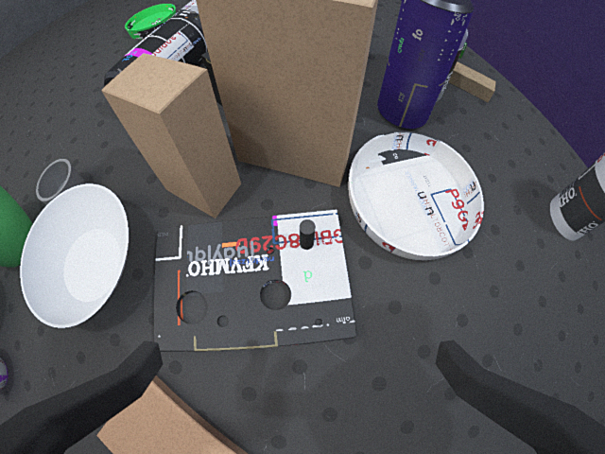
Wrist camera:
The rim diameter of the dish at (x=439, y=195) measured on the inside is 10.8 centimetres.
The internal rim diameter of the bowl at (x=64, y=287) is 11.1 centimetres.
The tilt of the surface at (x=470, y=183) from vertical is 7°.
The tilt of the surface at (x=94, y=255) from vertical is 90°.
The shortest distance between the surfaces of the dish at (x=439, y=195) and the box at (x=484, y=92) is 12.3 centimetres.
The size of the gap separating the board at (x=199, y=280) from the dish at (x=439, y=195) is 1.1 centimetres.
